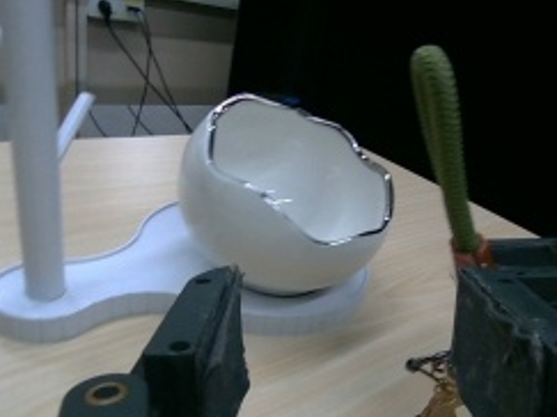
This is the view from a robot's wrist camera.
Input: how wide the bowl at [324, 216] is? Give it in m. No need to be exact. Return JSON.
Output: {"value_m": 0.12}
